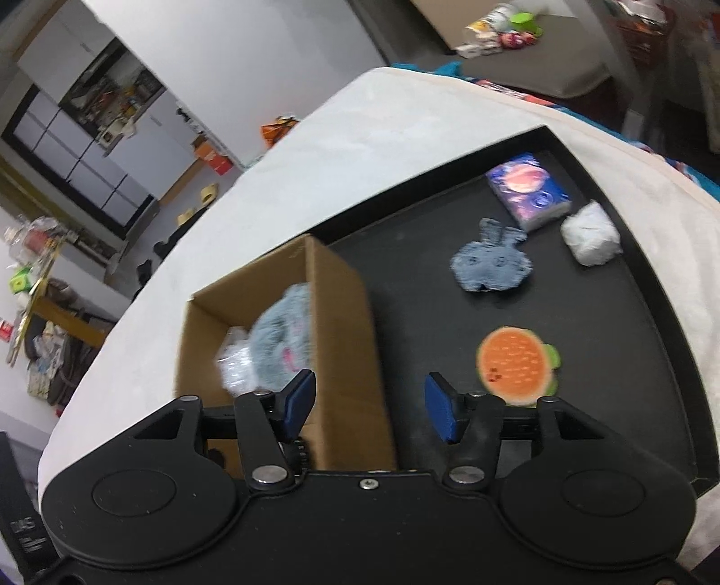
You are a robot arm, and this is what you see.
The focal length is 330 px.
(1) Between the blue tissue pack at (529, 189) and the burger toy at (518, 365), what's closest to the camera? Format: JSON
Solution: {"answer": "burger toy"}
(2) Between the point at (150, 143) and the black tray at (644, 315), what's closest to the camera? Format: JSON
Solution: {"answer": "black tray at (644, 315)"}
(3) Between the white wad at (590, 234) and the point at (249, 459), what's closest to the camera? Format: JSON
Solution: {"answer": "point at (249, 459)"}
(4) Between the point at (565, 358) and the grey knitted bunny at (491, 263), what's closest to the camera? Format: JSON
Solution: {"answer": "point at (565, 358)"}
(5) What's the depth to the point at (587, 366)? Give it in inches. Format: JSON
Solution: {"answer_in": 7.8}
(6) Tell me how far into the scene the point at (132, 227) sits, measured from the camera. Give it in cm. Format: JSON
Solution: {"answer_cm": 269.5}
